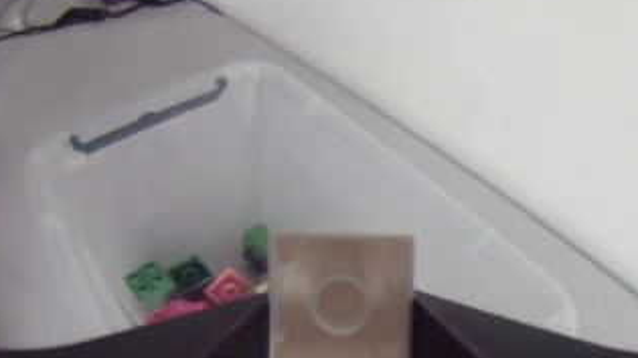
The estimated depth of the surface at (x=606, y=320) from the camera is 381 millimetres.
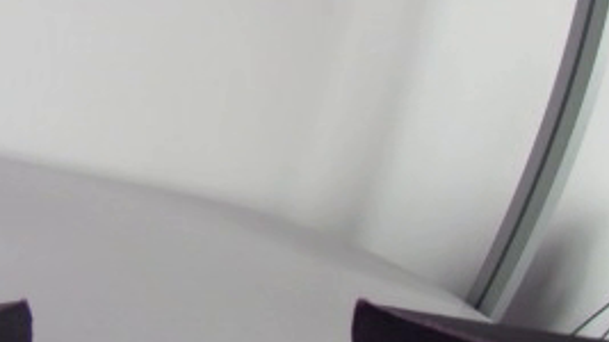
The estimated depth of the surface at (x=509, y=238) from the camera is 741 millimetres.
